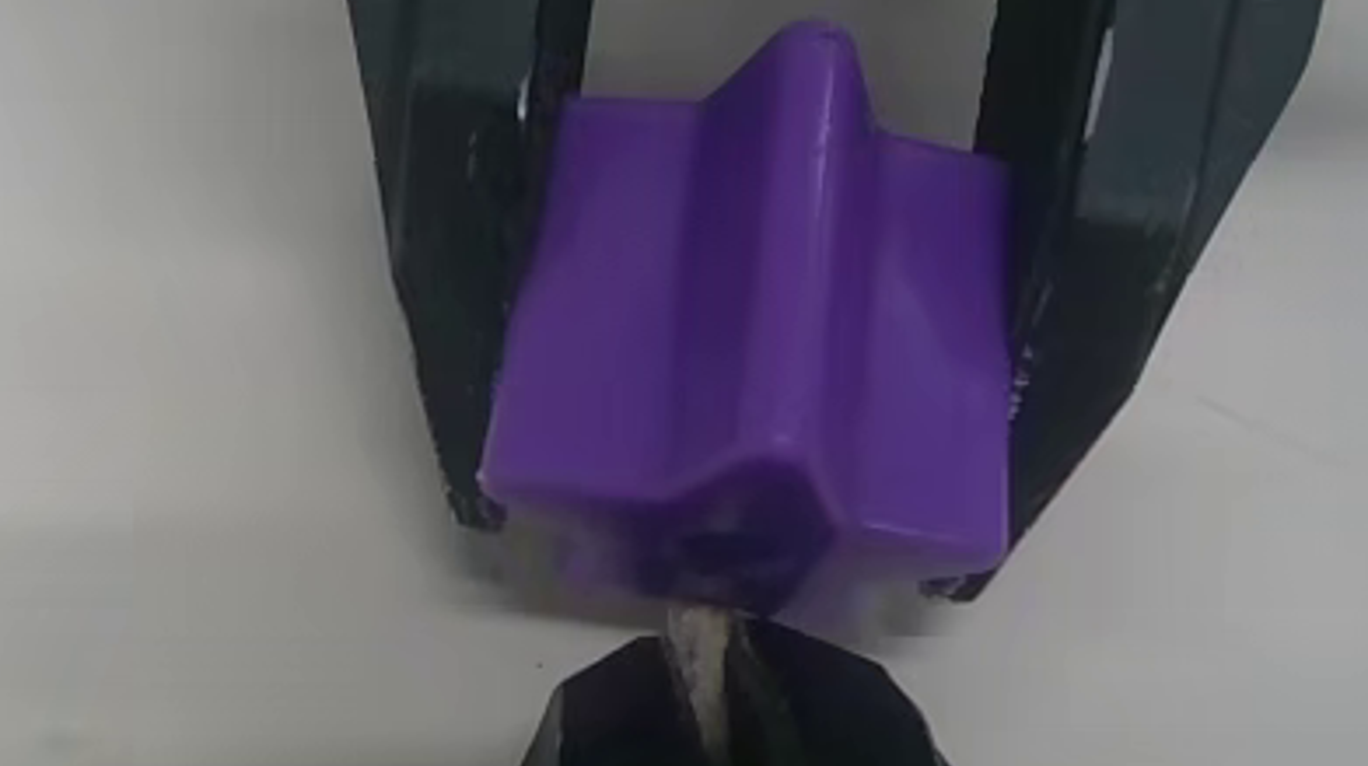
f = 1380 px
How much is the width of the glossy moulded purple block? A rough figure will do. Write numbers in words.
three centimetres
So how far away from us is the glossy moulded purple block in this picture? A rough figure will do. Write numbers in words.
eight centimetres
